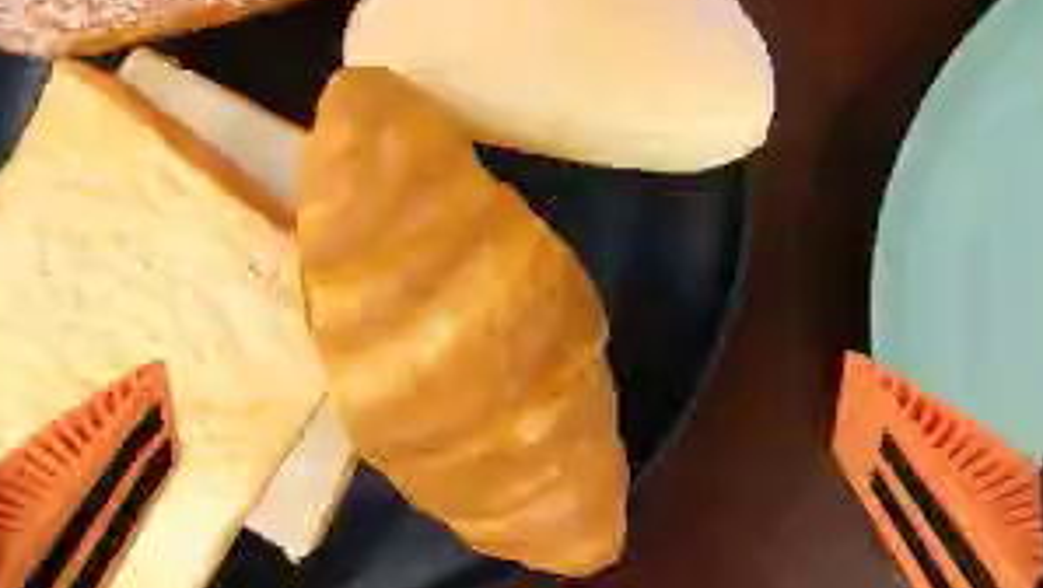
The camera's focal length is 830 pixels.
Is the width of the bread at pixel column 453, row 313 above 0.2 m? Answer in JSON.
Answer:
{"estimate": false}
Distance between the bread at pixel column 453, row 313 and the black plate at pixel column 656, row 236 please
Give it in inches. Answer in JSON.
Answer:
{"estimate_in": 3.5}
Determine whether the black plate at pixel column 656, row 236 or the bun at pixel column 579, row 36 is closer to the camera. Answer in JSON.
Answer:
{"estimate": "bun"}
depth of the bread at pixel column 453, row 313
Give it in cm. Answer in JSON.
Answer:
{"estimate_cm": 18.4}
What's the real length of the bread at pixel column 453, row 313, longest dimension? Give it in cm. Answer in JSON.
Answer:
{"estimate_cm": 11.2}
